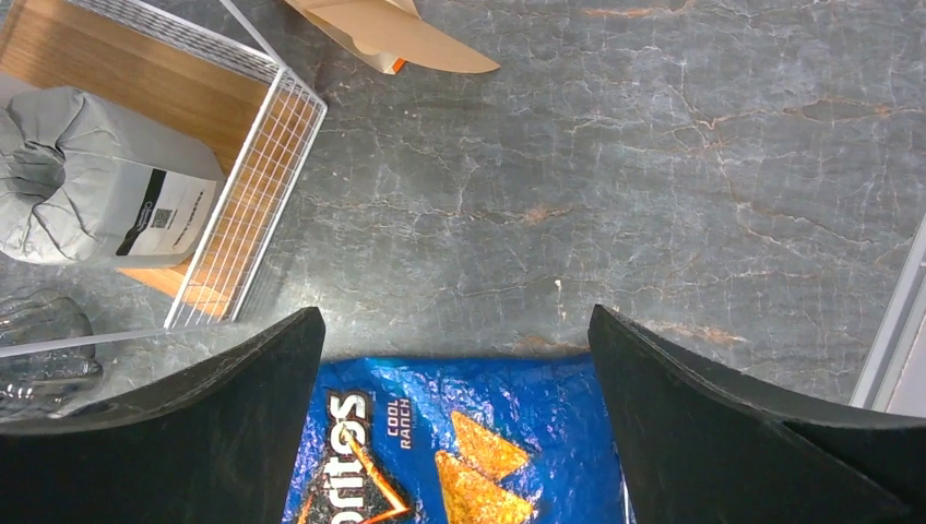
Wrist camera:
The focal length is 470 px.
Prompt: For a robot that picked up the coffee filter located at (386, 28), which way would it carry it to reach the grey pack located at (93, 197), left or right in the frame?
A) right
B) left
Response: B

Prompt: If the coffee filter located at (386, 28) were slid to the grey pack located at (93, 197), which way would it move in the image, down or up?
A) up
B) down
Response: B

